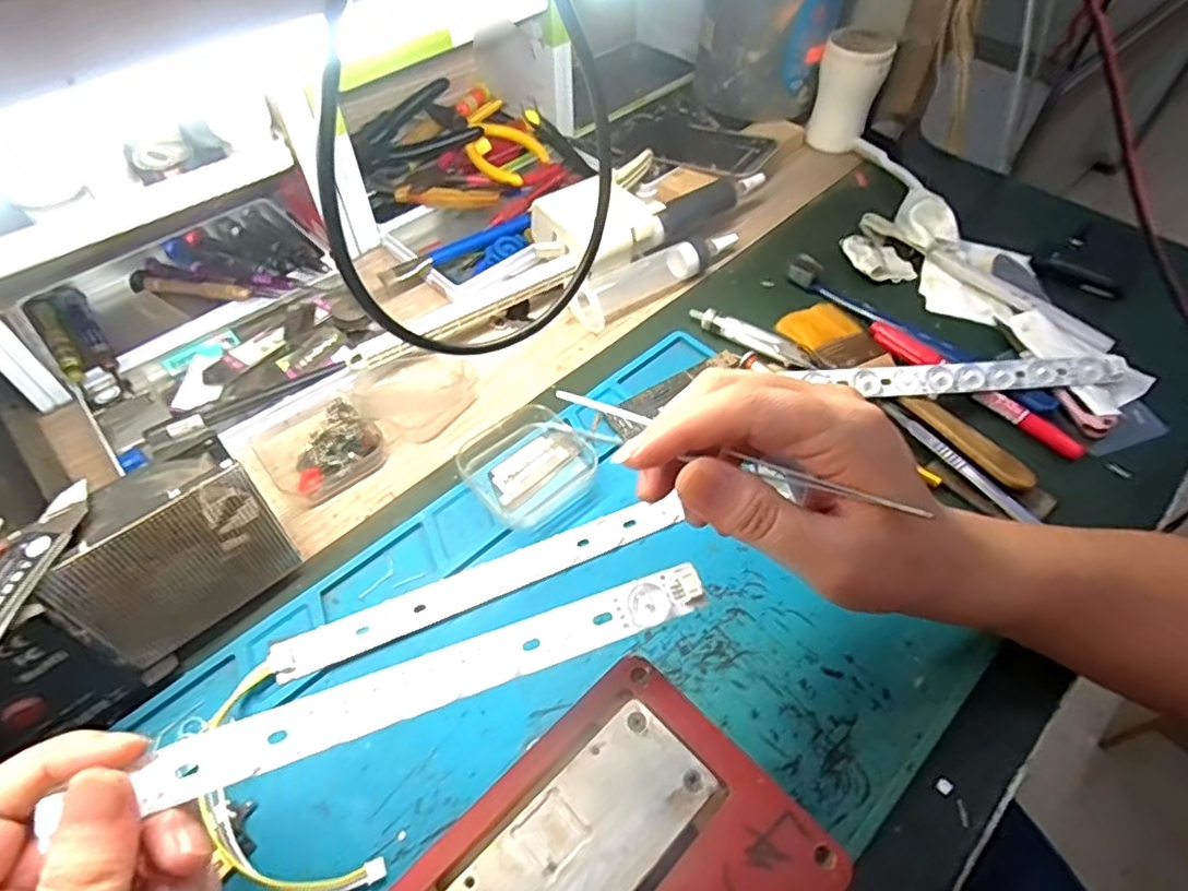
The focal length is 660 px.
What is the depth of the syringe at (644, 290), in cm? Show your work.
Edge pixels: (578, 321), (733, 233)
Actual size ≈ 12.6 cm
Size in the image = √((733 − 578)² + (321 − 233)²) = 178 px
Depth = focal length × actual size ÷ size in the image = 660 × 12.6 ÷ 178 = 46.7 cm
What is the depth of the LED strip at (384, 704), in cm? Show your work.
Edge pixels: (134, 788), (702, 581)
Actual size ≈ 20.8 cm
Size in the image = √((702 − 134)² + (788 − 581)²) = 605 px
Depth = focal length × actual size ÷ size in the image = 660 × 20.8 ÷ 605 = 22.7 cm
